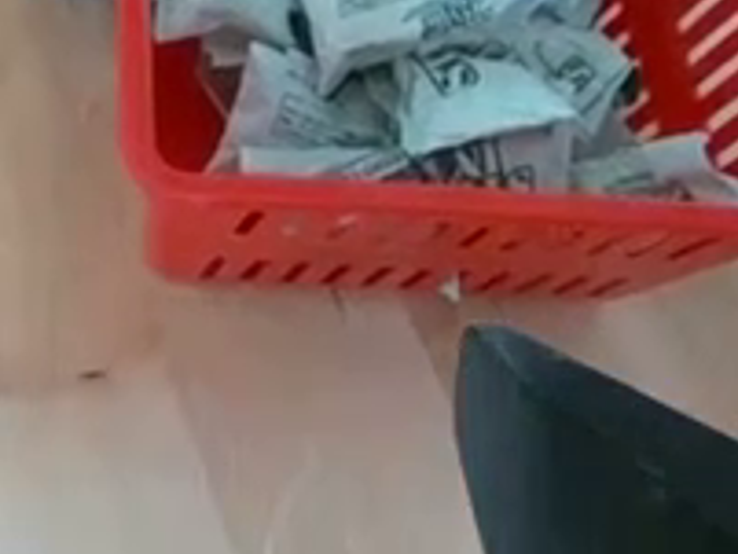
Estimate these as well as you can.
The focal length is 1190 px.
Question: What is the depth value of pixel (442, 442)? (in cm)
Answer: 21.4

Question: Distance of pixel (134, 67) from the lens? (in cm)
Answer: 15.4

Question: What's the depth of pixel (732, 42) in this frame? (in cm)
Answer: 20.8

